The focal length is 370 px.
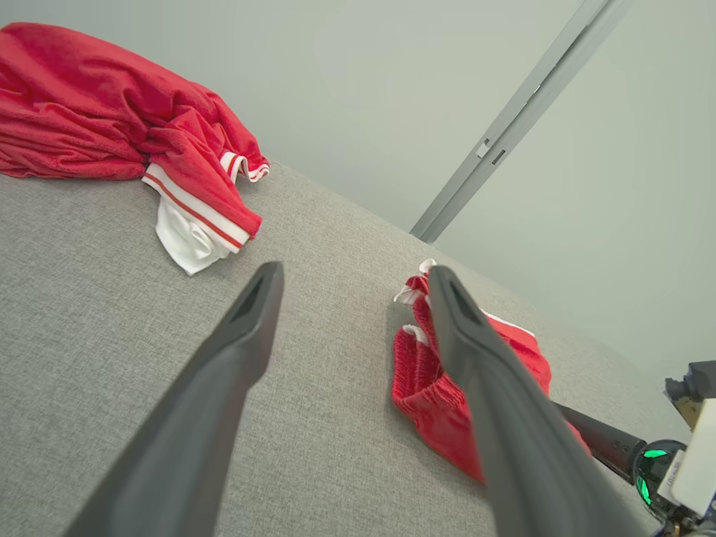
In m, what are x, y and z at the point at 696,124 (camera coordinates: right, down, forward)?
(0.637, -0.270, 0.667)

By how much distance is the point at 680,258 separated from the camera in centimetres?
83.0

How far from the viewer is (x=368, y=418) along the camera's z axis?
233 mm

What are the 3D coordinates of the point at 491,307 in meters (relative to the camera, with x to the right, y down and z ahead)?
(0.160, 0.047, 0.442)

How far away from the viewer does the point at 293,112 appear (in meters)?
0.609

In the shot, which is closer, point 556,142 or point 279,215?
point 279,215

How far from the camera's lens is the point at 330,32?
532 millimetres

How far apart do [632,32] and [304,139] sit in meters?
0.583

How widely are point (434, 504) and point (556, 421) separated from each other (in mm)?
187

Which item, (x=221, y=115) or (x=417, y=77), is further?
(x=417, y=77)

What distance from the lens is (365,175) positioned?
71.1 cm

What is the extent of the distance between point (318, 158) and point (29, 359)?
58.0 centimetres

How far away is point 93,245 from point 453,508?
27.0cm

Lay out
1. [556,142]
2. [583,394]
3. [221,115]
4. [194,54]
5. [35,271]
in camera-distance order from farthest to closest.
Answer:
1. [556,142]
2. [194,54]
3. [583,394]
4. [221,115]
5. [35,271]

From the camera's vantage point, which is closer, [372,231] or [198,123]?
[198,123]

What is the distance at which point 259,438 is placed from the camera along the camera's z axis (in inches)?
7.50

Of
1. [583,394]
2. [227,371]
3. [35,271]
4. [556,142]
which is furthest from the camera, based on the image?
[556,142]

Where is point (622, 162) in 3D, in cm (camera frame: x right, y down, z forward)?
(52.2, -20.9, 71.6)

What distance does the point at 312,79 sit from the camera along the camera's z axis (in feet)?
1.890

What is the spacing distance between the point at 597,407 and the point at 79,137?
537mm

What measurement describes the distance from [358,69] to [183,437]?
2.039 ft

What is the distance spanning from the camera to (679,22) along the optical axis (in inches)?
22.60

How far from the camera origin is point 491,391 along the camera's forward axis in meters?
0.075
